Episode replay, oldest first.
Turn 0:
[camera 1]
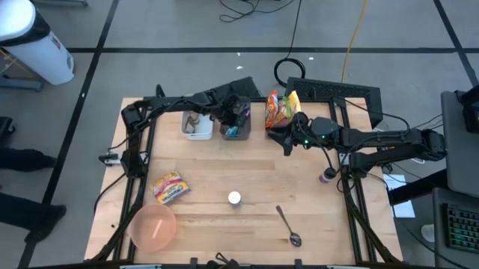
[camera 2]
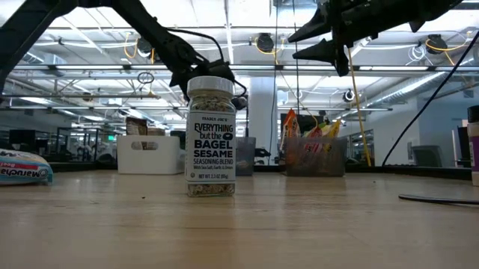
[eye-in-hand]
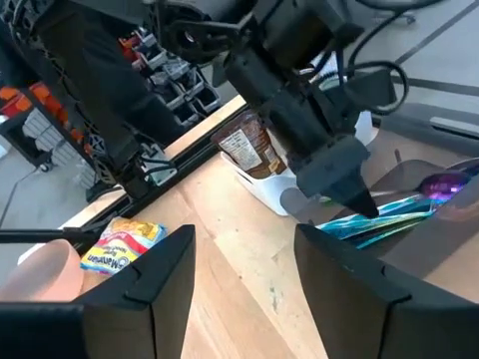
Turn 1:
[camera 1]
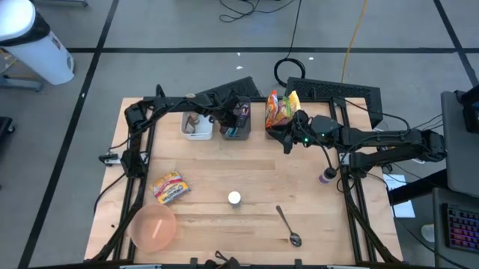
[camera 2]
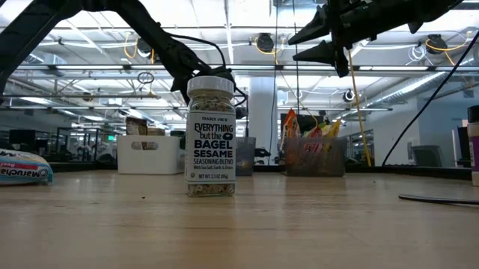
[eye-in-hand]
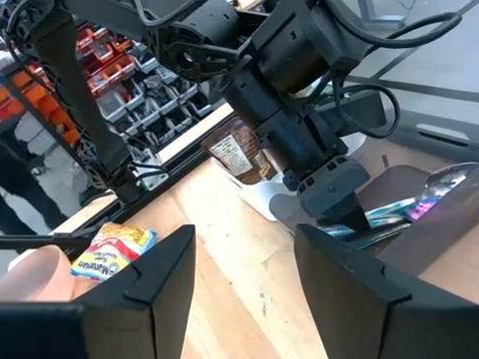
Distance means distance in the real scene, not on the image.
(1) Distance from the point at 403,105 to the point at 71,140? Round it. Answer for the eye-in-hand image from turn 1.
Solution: approx. 233 centimeters
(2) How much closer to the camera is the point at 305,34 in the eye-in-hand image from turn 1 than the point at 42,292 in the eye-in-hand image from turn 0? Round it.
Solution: 31 centimeters
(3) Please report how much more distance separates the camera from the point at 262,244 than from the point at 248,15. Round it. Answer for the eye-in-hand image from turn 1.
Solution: approx. 13 centimeters
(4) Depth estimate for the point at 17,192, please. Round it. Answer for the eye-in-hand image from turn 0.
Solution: approx. 391 centimeters
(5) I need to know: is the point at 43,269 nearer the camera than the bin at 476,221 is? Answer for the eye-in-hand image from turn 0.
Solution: no
